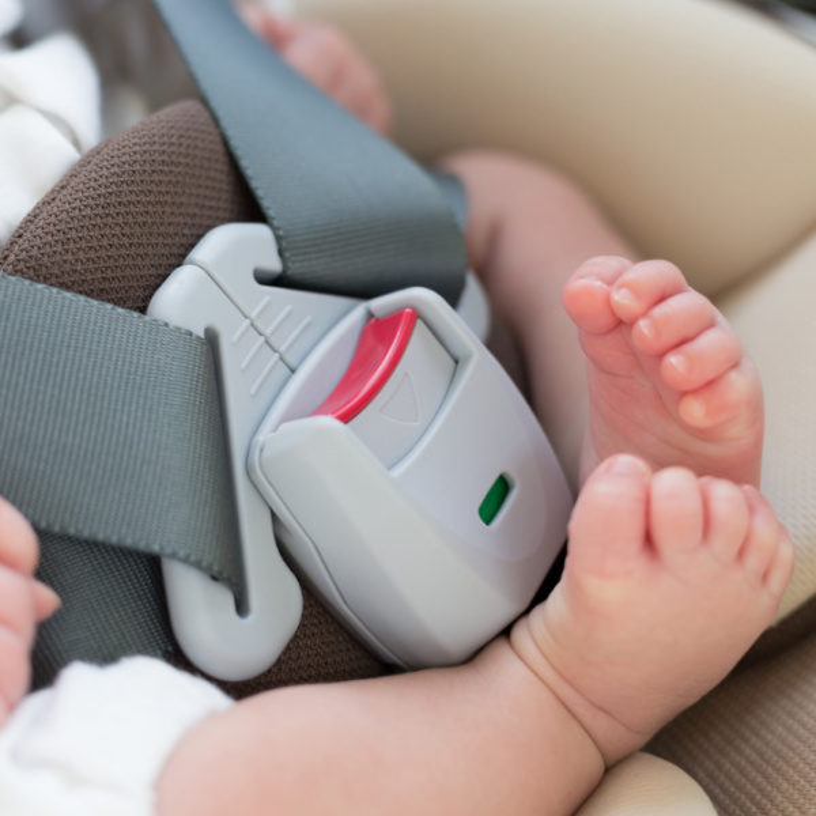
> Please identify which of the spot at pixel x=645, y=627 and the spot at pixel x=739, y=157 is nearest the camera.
spot at pixel x=645, y=627
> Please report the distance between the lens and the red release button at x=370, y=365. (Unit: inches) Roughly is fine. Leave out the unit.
9
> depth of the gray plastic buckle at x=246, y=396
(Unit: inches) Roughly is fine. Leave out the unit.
8
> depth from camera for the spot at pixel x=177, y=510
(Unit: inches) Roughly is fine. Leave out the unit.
8
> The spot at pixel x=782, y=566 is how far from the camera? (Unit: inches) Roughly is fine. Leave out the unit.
8
